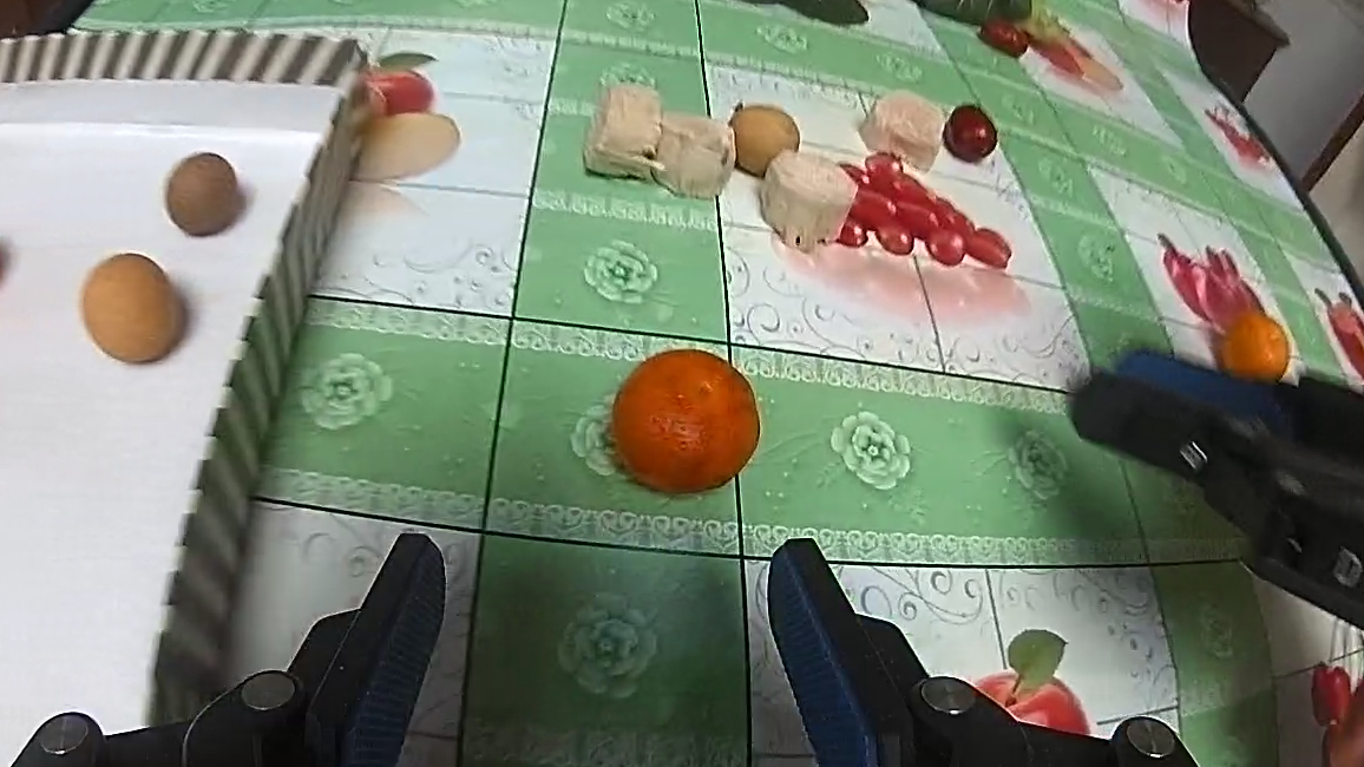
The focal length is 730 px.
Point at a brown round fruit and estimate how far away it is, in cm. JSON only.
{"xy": [130, 306], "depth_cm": 14.9}
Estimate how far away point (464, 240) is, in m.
0.204
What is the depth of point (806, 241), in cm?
21.7
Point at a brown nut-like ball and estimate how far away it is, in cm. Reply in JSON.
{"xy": [202, 188], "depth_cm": 17.6}
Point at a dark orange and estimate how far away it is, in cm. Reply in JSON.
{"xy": [687, 427], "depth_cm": 15.1}
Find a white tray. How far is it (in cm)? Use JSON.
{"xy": [52, 492], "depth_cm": 13.8}
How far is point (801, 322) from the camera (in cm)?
20.2
